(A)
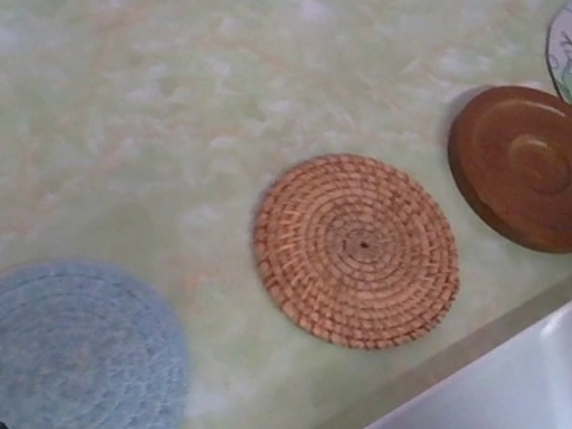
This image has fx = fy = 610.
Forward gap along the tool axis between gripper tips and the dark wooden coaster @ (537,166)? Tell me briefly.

26.4 centimetres from the fingertips.

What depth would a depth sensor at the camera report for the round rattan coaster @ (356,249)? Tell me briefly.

Around 30.8 centimetres.

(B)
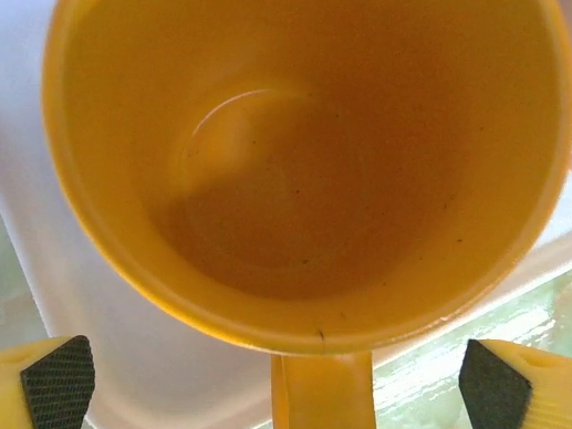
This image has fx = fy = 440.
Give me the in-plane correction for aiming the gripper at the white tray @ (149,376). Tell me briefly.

Go 4.3 centimetres left and 5.4 centimetres down.

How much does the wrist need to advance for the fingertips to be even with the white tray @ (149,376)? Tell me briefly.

3.1 centimetres from the fingertips.

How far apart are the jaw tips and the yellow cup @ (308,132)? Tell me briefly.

Around 7.7 centimetres, I'd say.

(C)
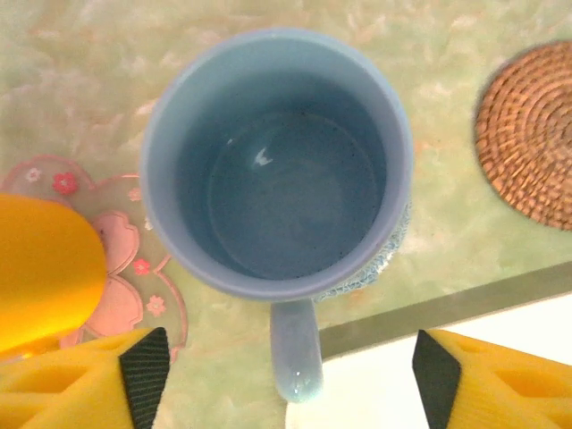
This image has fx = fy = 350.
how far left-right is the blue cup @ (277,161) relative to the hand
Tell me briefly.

Roughly 0.8 centimetres left.

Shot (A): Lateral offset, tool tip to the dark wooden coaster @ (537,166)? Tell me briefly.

It comes to 13.4 centimetres right.

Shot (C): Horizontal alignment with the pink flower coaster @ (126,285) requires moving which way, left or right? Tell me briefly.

left

